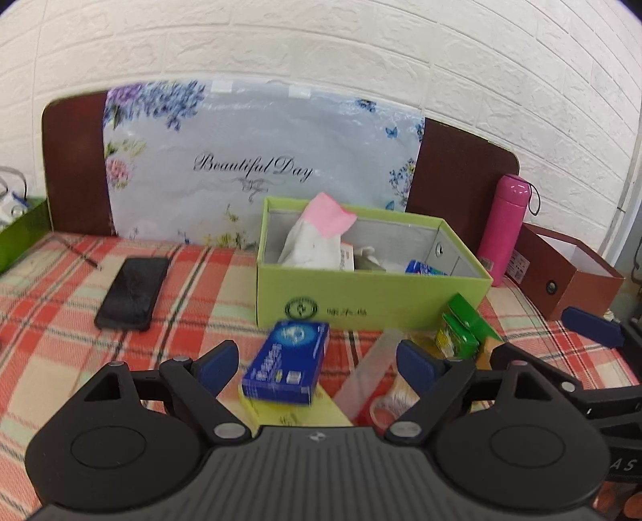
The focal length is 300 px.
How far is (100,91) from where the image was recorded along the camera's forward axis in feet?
0.989

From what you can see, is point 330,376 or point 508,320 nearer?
point 330,376

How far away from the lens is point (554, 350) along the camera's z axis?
34.7 centimetres

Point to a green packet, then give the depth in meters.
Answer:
(462, 330), 0.277 meters

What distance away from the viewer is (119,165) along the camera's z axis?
36.3 centimetres

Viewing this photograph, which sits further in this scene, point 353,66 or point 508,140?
point 508,140

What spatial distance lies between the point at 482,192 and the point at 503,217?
0.058 metres

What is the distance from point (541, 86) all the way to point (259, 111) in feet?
1.649

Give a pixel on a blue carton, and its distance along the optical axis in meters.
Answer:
(287, 362), 0.244 meters

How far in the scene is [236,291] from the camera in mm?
363

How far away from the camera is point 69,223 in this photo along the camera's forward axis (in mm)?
406

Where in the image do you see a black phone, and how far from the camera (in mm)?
[130, 293], 315 mm

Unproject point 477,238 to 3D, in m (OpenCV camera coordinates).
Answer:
(0.296, -0.061, 0.490)

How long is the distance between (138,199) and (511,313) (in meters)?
0.626

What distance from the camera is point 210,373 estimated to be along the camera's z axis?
0.105m

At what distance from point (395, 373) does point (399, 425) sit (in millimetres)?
255

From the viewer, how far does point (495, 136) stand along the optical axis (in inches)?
16.07

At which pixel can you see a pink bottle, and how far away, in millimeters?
(506, 229), 420 millimeters

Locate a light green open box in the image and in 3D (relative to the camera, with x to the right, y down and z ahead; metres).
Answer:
[361, 298], at (0.047, 0.028, 0.308)

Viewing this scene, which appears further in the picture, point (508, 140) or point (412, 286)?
point (508, 140)

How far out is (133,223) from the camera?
0.424m

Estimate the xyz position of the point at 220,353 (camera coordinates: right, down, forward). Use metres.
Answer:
(-0.040, 0.034, 0.116)

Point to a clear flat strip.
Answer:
(371,374)
